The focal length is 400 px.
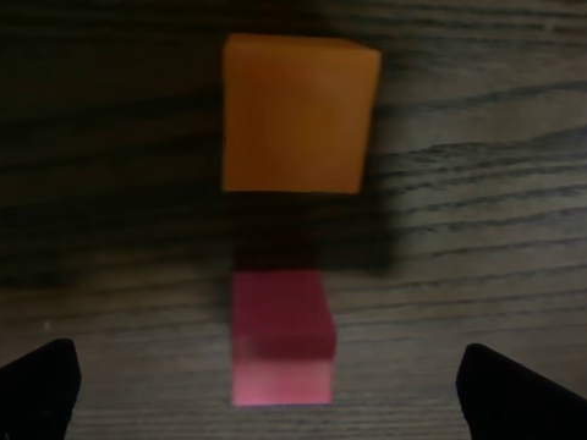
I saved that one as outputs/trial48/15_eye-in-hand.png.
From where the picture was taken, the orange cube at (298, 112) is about 6.7 cm away.
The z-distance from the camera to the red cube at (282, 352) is 9.2 cm.
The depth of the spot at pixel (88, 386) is 12.9 cm.
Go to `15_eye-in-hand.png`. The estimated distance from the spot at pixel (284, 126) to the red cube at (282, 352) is 5.3 cm.
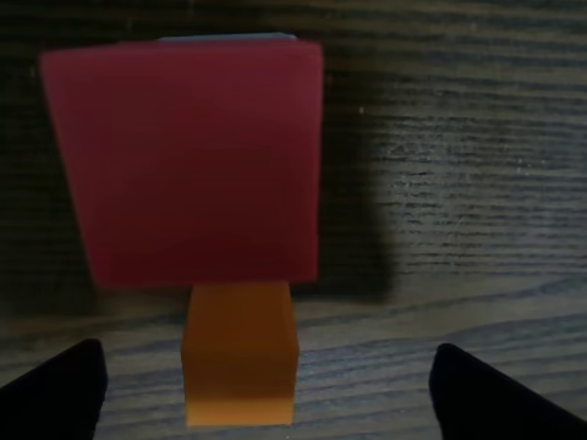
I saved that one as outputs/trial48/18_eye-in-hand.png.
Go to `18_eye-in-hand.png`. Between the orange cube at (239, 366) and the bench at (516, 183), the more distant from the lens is the bench.
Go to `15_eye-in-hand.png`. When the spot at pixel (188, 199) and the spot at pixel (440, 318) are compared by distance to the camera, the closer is the spot at pixel (188, 199).
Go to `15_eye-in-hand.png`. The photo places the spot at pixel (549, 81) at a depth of 9.8 cm.
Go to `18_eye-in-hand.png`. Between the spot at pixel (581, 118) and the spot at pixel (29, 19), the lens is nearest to the spot at pixel (29, 19).
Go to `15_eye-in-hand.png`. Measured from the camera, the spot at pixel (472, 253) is 11.9 cm away.
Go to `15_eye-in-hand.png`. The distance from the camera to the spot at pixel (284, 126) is 6.8 cm.
